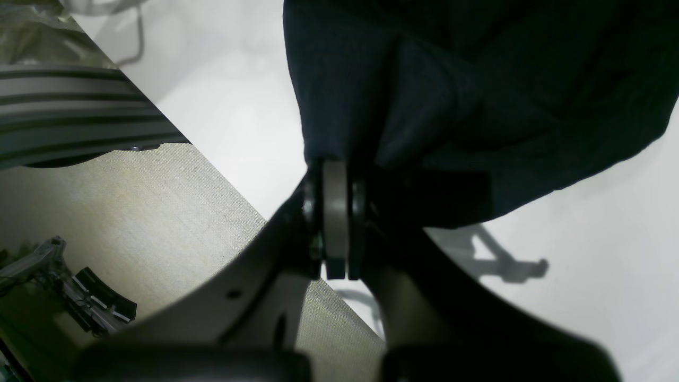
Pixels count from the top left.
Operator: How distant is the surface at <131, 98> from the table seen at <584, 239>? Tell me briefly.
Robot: About 401 mm, straight-line.
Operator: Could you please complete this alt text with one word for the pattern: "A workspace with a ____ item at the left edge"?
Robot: Striped
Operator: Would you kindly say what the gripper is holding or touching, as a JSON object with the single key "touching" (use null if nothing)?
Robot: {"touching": "black cloth"}
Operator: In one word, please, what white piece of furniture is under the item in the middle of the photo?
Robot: Table
